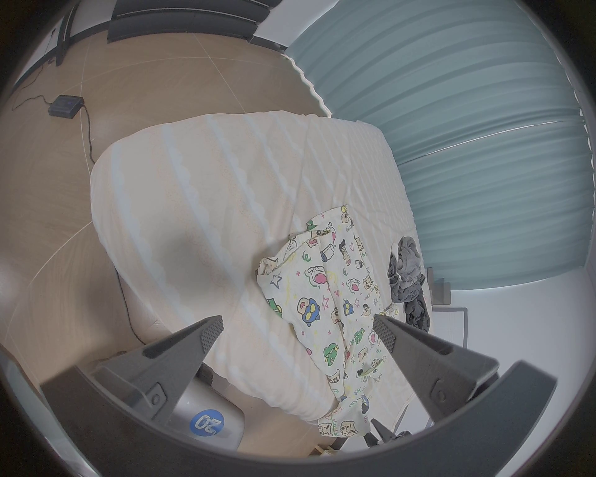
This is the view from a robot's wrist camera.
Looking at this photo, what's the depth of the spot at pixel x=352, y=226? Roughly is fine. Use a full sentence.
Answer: Along the camera's viewing axis, the spot at pixel x=352, y=226 is 16 in out.
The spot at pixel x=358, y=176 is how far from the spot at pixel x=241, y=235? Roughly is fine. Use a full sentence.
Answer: From the spot at pixel x=241, y=235 to the spot at pixel x=358, y=176 it is 18 in.
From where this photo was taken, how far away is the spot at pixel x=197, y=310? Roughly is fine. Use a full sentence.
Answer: In this image, the depth of the spot at pixel x=197, y=310 is roughly 6 in.
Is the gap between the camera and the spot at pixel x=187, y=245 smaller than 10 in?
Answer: Yes
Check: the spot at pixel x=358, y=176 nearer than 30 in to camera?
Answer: Yes
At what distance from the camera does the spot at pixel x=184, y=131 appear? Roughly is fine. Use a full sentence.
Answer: The image puts the spot at pixel x=184, y=131 at a depth of 7 in.
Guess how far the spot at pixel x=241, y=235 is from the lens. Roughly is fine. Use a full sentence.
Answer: The distance between the camera and the spot at pixel x=241, y=235 comes out to 8 in.
